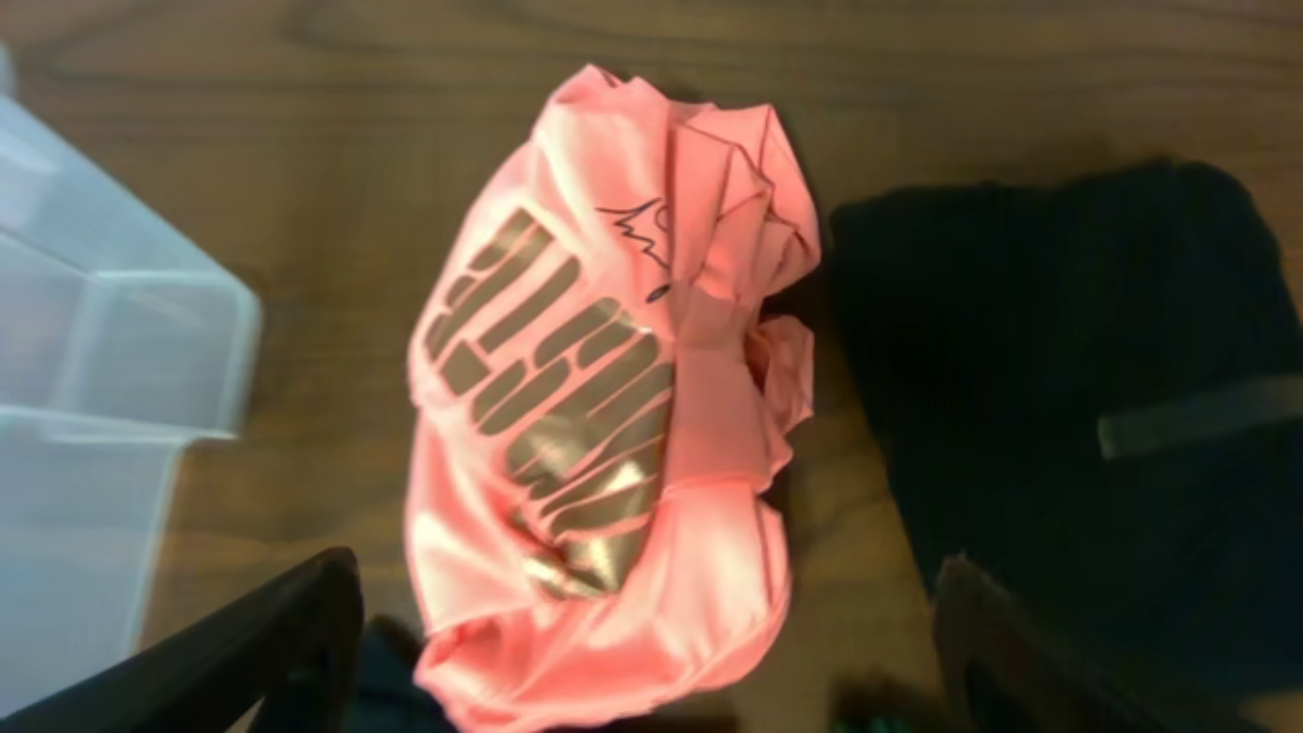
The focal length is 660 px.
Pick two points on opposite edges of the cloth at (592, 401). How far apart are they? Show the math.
Physical size ≈ 14.3 cm
Endpoints: (414, 393), (808, 411)
Size in pixels = √((808 - 414)² + (411 - 393)²) = 394 px
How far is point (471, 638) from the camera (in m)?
0.212
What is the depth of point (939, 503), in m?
0.216
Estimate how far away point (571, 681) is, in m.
0.208
